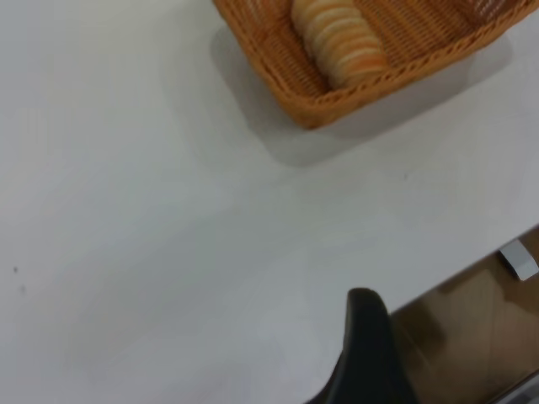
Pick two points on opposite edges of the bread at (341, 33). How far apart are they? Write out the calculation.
Real span ~ 6.5 cm
Opposite edges: (307, 51), (365, 21)
Apparent span = sqrt((365 - 307)**2 + (51 - 21)**2) = 65 px
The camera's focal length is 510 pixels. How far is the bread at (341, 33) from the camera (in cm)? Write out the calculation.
Distance = focal length * real span / apparent span = 510 * 6.5 / 65 = 51.0 cm
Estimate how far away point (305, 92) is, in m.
0.537
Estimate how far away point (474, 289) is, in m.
1.331
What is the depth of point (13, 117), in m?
0.526
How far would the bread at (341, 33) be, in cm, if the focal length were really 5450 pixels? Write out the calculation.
Distance = focal length * real span / apparent span = 5450 * 6.5 / 65 = 545.0 cm
